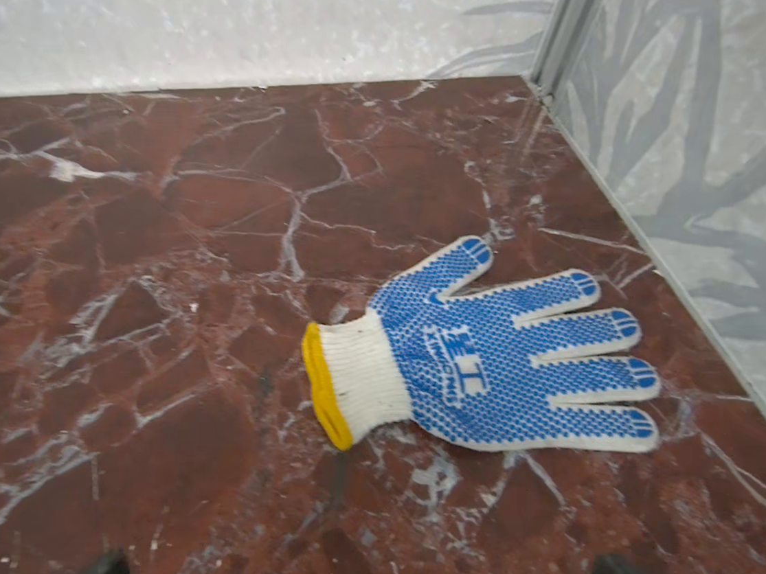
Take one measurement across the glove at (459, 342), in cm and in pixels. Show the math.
True size ≈ 21.5 cm
Edges: (303, 342), (633, 344)
Size in the image = √((633 - 303)² + (344 - 342)²) = 330 px
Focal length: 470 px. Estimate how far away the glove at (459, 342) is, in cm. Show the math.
Distance from the camera = focal length · true size / size in the image = 470 · 21.5 / 330 = 30.6 cm
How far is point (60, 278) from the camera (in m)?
0.304
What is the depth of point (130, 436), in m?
0.250
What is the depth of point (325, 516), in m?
0.236
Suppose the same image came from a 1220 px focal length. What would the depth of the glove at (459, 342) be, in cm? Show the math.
Distance from the camera = focal length · true size / size in the image = 1220 · 21.5 / 330 = 79.5 cm
